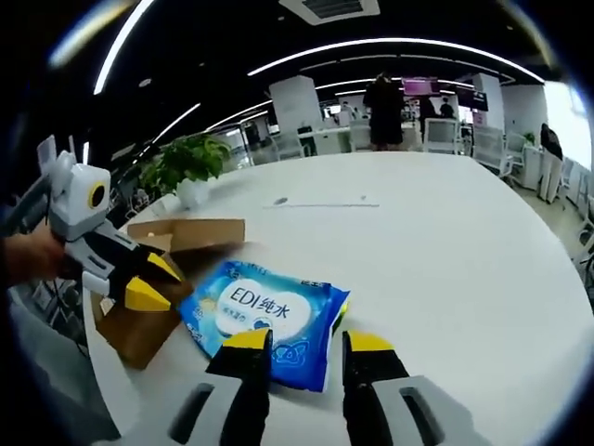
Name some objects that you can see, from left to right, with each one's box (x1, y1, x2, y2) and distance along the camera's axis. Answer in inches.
1. green potted plant: [139, 134, 230, 207]; 23.2 in
2. blue wet wipes pack: [178, 261, 349, 392]; 8.0 in
3. white office chair: [271, 132, 304, 161]; 121.8 in
4. white office chair: [350, 120, 370, 152]; 105.1 in
5. white office chair: [423, 118, 462, 154]; 66.6 in

